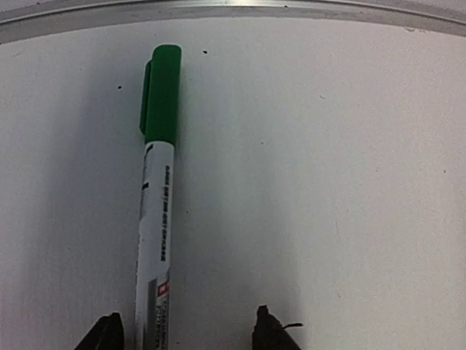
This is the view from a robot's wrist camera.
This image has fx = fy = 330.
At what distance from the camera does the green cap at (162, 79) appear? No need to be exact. 11 cm
